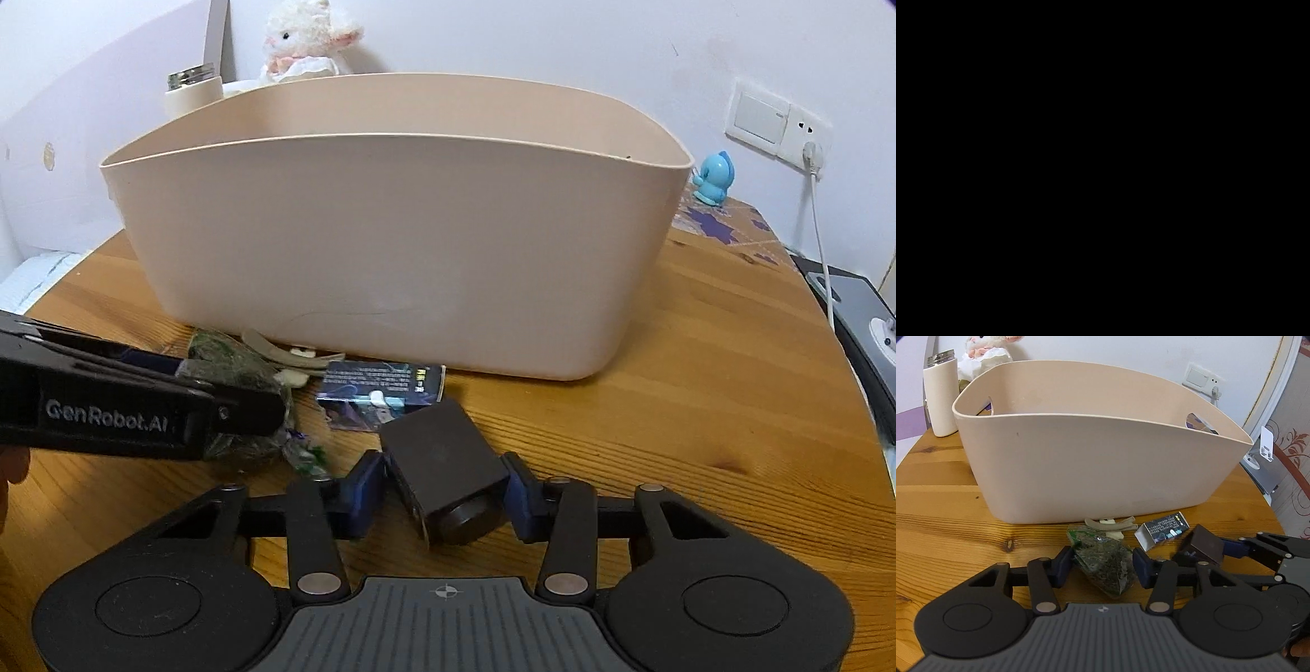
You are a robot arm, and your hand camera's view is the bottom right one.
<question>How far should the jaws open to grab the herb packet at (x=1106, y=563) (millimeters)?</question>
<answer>37 millimeters</answer>
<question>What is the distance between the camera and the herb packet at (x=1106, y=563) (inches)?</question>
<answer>5.4 inches</answer>
